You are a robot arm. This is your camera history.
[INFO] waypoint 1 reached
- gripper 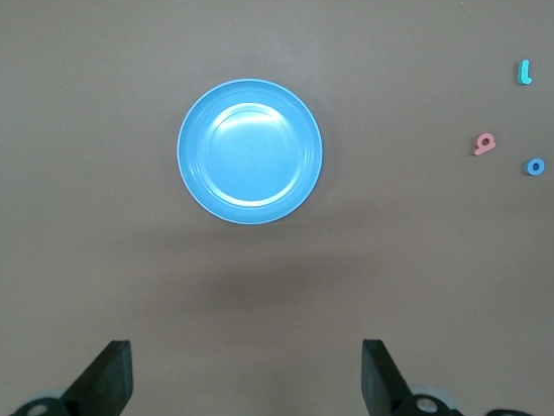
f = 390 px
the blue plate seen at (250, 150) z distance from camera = 0.54 meters.
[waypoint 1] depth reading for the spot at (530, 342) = 0.62 meters.
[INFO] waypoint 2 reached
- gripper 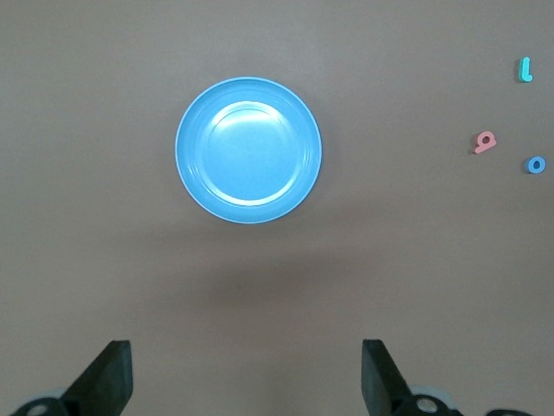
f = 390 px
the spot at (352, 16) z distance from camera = 0.52 meters.
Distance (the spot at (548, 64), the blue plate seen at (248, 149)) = 0.44 meters.
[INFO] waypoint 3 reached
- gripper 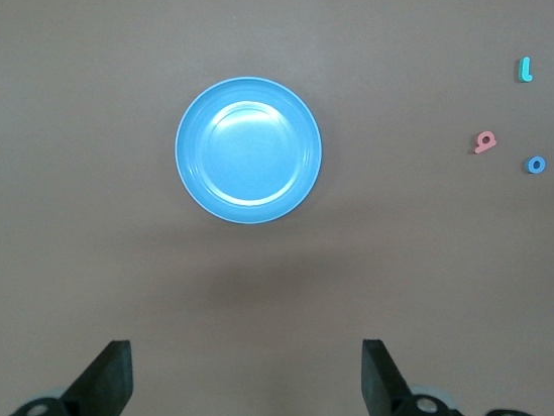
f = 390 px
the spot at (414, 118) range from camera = 0.55 meters.
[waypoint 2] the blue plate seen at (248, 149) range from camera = 0.54 meters.
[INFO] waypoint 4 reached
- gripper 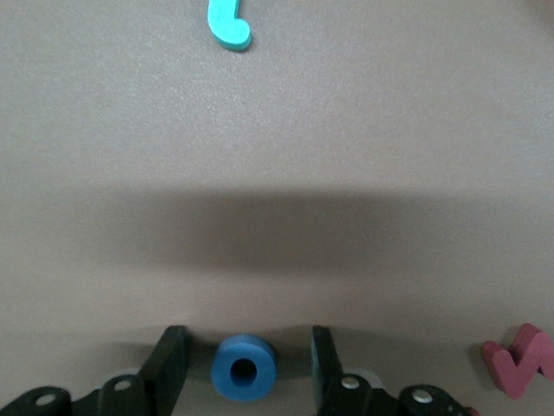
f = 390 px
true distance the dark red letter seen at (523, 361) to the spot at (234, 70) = 0.16 meters.
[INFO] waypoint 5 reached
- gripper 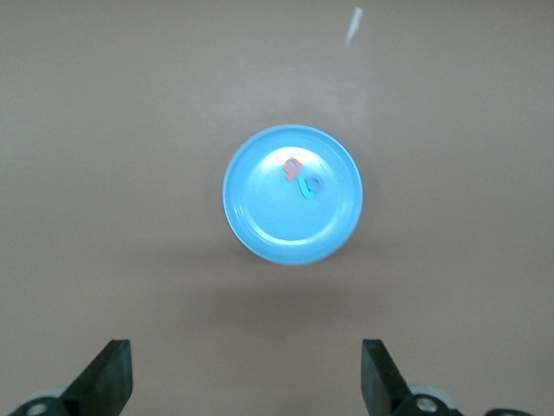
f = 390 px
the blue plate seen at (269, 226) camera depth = 0.57 meters.
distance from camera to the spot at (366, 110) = 0.56 meters.
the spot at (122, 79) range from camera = 0.56 meters.
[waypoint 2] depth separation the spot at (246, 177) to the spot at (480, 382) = 0.09 meters.
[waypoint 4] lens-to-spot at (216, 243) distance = 0.15 meters.
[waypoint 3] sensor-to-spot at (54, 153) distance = 0.54 meters.
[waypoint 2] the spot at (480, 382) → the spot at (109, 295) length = 0.60 meters.
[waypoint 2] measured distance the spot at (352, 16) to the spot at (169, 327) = 0.52 meters.
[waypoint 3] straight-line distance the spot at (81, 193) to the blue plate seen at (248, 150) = 0.25 meters.
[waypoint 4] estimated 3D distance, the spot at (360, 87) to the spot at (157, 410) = 0.13 meters.
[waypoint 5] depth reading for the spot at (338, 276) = 0.59 meters.
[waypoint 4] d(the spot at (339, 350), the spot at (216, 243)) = 0.07 meters.
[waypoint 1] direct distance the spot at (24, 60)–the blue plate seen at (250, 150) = 0.33 meters.
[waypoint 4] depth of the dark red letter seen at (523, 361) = 0.15 meters.
